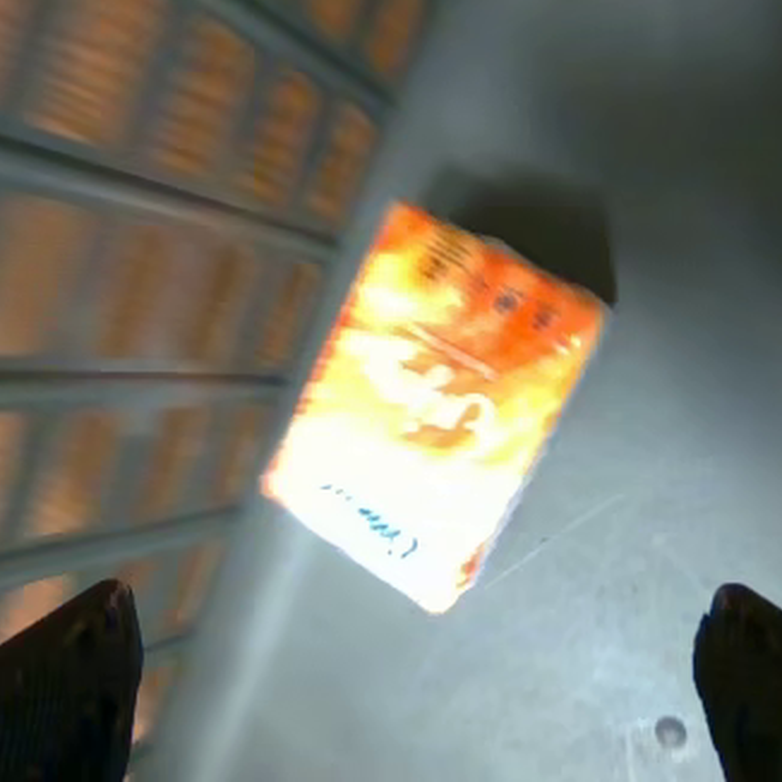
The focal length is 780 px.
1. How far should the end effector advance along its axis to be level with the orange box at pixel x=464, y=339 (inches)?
Estimated 2.7 in.
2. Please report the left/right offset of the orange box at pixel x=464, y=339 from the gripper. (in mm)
My estimate is 11 mm right.
